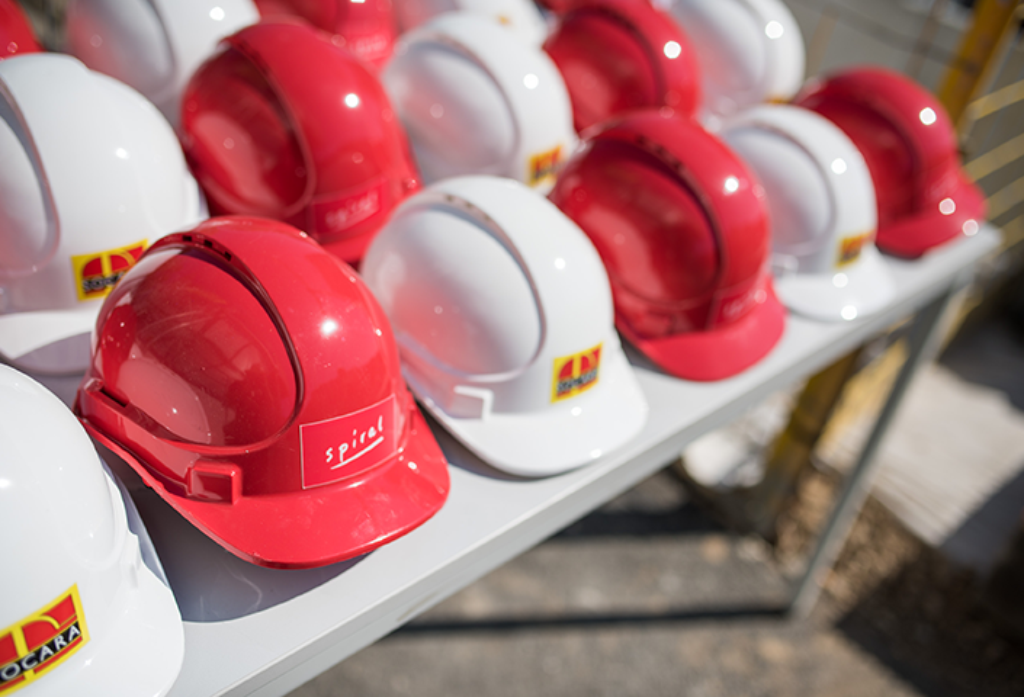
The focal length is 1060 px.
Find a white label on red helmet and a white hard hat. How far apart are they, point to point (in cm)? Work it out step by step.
White label on red helmet: at (347, 443), depth ≈ 68.8 cm
White hard hat: at (507, 324), depth ≈ 76.9 cm
Offset in the image plane ≈ 13.1 cm
Depth offset = 76.9 - 68.8 = 8.1 cm
Straight-line distance = √(offset in the image plane² + depth offset²) = √(13.1² + 8.1²) = 15.4 cm
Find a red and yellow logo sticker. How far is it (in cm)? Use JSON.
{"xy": [103, 269], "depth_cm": 77.6}
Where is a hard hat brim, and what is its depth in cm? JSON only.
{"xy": [321, 508], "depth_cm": 68.0}
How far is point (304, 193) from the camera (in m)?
0.89
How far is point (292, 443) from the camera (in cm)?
66.6
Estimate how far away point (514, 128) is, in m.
0.98
